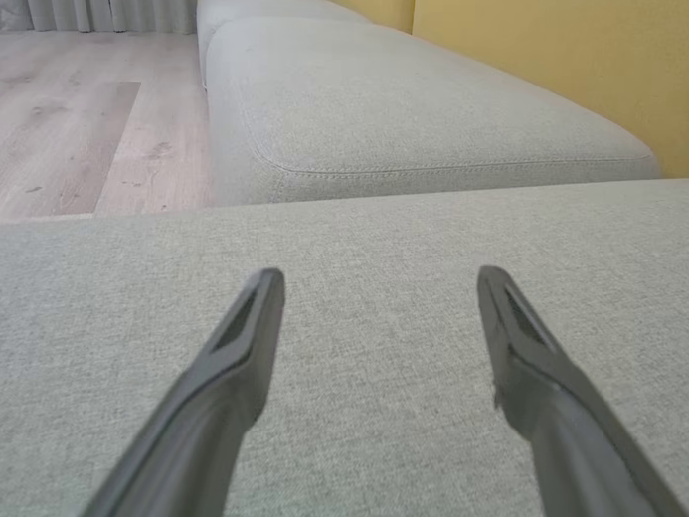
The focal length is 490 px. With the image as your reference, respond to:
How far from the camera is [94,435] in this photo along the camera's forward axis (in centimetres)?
16.2

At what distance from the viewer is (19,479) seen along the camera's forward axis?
0.15m

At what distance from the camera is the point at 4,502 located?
14.2cm

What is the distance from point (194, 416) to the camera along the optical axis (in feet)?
0.23

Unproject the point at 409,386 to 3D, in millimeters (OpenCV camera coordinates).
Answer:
(24, 48, 181)

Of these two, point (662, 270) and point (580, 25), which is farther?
point (580, 25)

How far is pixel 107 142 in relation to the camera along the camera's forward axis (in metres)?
1.43

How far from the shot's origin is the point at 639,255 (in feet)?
0.88

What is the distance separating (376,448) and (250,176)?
0.42m

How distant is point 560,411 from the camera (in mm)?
74

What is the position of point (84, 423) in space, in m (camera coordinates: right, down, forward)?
(-0.086, 0.054, 0.166)

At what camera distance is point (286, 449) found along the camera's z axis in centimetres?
15.8

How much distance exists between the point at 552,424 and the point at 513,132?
55.7cm

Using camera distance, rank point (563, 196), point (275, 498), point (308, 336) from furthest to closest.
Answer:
point (563, 196) → point (308, 336) → point (275, 498)

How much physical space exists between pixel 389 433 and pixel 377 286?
0.283 ft

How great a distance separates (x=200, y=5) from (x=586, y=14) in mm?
1830

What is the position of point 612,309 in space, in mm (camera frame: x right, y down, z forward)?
(127, 24, 221)

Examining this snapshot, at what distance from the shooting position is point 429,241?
28.1 cm

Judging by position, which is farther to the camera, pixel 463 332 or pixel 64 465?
pixel 463 332

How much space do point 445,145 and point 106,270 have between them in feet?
1.29

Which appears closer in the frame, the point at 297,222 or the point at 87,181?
the point at 297,222

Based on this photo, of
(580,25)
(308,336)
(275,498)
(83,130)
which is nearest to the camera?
(275,498)

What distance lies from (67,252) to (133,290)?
0.07 meters
